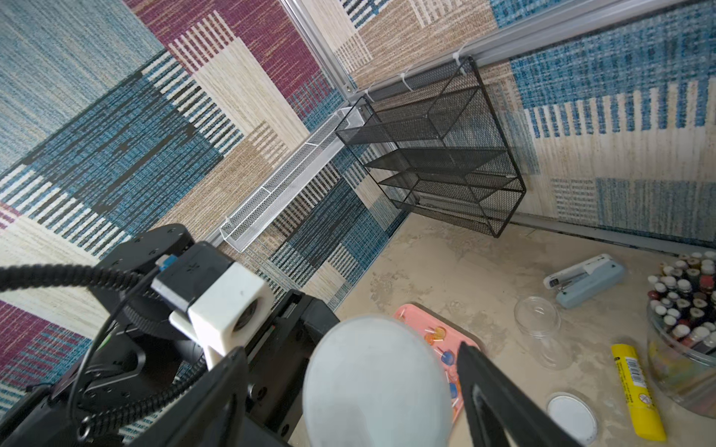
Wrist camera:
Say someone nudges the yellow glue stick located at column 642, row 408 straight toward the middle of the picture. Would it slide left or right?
Left.
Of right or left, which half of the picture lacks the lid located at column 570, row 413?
Left.
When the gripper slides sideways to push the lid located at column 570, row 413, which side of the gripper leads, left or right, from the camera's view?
Right.
